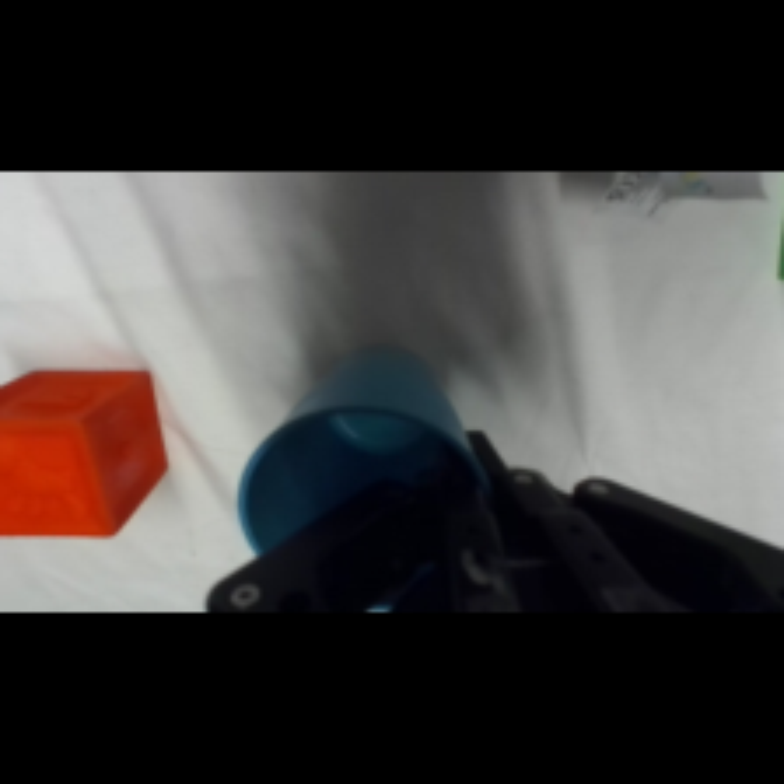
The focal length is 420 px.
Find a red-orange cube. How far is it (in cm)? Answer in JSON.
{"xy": [78, 453], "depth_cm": 16.5}
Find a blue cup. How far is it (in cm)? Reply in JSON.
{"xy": [323, 446], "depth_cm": 18.2}
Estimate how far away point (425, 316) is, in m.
0.197
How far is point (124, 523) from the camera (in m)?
0.183
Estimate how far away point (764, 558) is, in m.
0.088
